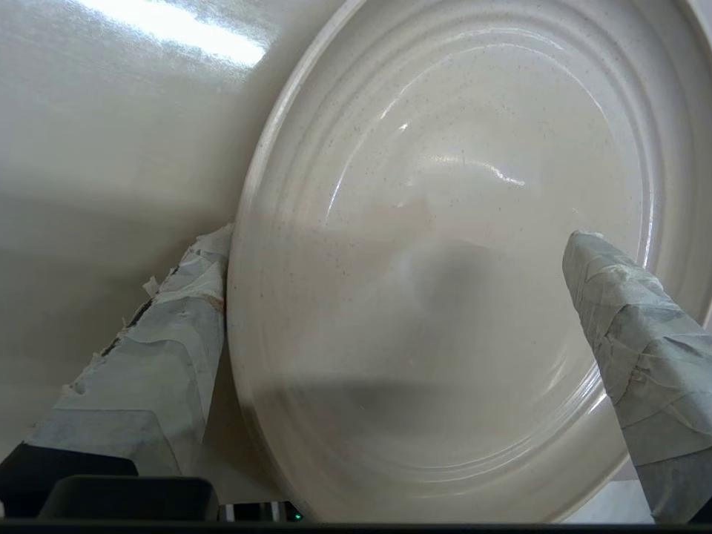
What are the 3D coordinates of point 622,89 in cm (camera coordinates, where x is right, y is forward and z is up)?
(10.2, 18.0, 6.8)

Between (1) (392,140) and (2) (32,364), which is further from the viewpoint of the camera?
(1) (392,140)

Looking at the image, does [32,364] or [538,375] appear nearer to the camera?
[32,364]

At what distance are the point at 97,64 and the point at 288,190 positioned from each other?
53 millimetres

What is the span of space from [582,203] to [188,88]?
0.490 feet

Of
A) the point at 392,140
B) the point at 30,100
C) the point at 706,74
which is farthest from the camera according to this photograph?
the point at 706,74

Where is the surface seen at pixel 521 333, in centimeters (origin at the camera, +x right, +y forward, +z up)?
(6.4, 18.5, -2.6)

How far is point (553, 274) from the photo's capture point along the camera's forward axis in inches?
7.38

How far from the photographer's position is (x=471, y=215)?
0.164 metres

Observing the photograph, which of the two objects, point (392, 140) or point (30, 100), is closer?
point (30, 100)

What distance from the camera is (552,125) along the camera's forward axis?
0.172 m

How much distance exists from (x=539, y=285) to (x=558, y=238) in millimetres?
20

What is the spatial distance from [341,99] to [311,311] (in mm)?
61

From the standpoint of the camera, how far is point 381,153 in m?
0.145

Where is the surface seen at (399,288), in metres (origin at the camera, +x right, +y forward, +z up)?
(0.014, 0.159, -0.007)

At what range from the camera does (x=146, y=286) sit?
0.425 ft

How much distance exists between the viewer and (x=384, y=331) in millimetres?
159

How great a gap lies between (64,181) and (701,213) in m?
0.235

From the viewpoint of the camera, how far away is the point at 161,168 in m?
0.125

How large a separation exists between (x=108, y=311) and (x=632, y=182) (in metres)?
0.199

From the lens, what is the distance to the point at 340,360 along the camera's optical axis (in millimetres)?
152

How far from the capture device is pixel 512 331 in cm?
18.3

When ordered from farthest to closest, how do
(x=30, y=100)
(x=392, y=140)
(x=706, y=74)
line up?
(x=706, y=74) → (x=392, y=140) → (x=30, y=100)
